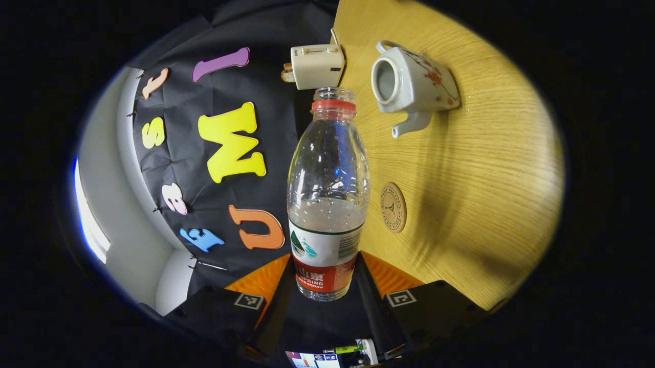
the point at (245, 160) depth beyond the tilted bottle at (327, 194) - 20.3 inches
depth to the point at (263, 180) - 25.6 inches
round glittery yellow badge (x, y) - No round glittery yellow badge in view
